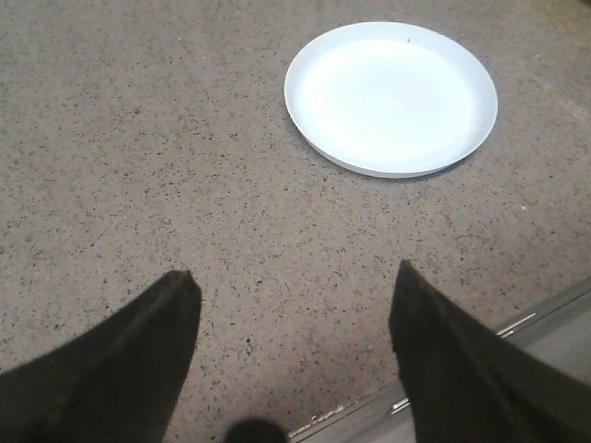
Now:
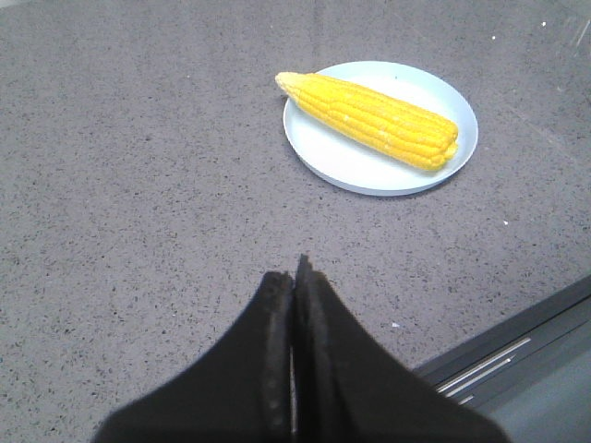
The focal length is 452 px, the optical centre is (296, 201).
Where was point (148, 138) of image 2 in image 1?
[137, 111]
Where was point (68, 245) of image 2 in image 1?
[55, 233]
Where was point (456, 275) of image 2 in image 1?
[469, 266]
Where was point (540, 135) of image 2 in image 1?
[563, 107]
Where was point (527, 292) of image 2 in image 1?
[544, 284]
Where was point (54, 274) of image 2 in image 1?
[41, 264]
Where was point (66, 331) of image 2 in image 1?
[56, 327]
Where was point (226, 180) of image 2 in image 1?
[223, 159]
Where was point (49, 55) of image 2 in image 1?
[27, 14]
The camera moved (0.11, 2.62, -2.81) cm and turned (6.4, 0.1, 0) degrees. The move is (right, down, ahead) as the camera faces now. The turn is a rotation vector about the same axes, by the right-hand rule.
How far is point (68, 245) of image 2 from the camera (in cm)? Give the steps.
Match in image 1: (55, 233)
Lens distortion: small
Corrected for the turn = (55, 233) rotated by (-6.4, -0.1, 0) degrees = (51, 284)
Shift in y = 284 - 245 = 39 px
Pixels from centre = 284 - 201 = 83 px
Depth = (focal length × move down - pixels from centre × move ahead) / shift = (452 × 2.62 - 83 × (-2.81)) / 39 = (1184.24 - (-233.23)) / 39 = 1417.47 / 39 = 36.3 cm
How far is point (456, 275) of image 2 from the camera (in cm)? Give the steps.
Match in image 1: (469, 266)
Lens distortion: small
Corrected for the turn = (469, 266) rotated by (-6.4, -0.1, 0) degrees = (472, 319)
Shift in y = 319 - 275 = 44 px
Pixels from centre = 319 - 201 = 118 px
Depth = (focal length × move down - pixels from centre × move ahead) / shift = (452 × 2.62 - 118 × (-2.81)) / 44 = (1184.24 - (-331.58)) / 44 = 1515.82 / 44 = 34.5 cm
